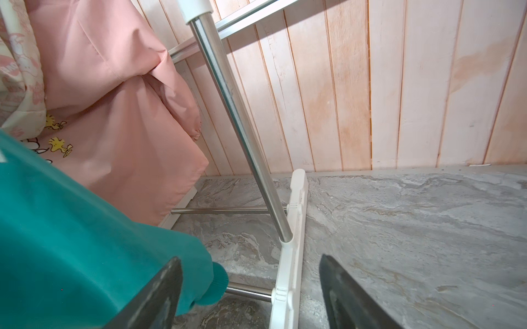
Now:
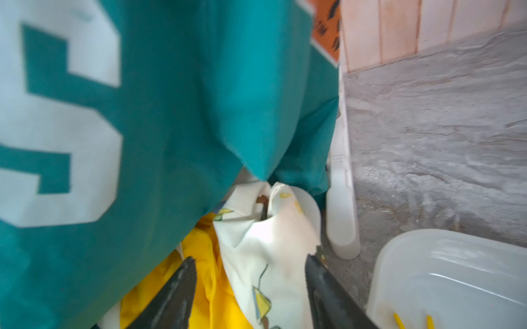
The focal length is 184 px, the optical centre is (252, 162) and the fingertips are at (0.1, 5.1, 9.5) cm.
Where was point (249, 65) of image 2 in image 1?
out of view
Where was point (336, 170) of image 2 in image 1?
[278, 310]
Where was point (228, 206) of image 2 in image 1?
out of view
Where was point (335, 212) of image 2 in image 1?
out of view
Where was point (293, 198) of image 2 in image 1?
out of view
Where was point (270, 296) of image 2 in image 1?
out of view
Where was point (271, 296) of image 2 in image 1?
out of view
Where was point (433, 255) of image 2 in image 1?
out of view
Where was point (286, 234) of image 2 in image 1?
out of view
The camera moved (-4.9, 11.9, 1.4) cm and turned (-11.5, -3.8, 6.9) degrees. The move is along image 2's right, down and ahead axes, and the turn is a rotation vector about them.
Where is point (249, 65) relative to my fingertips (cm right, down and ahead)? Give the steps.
Match in image 1: out of view, so can't triangulate
Estimated depth ≈ 8.2 cm
Right of the camera ≈ -0.1 cm
Down from the camera ≈ -4.0 cm
From the fingertips = (right, down, depth) - fingertips = (-0.1, -4.0, 8.2) - (0.1, 5.1, 9.5) = (-0.2, -9.1, -1.3) cm
Is that point where the fingertips would close? no
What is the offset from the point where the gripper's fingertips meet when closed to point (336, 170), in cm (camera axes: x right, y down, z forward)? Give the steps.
Match in image 1: (278, 310)
Lens distortion: small, but non-square pixels can throw off triangulation
Estimated depth ≈ 26.4 cm
Right of the camera ≈ 12.0 cm
Down from the camera ≈ 1.0 cm
From the fingertips = (right, down, depth) - fingertips = (12.0, 1.0, 26.4) - (0.1, 5.1, 9.5) = (11.9, -4.1, 16.9) cm
Is that point where the fingertips would close? no
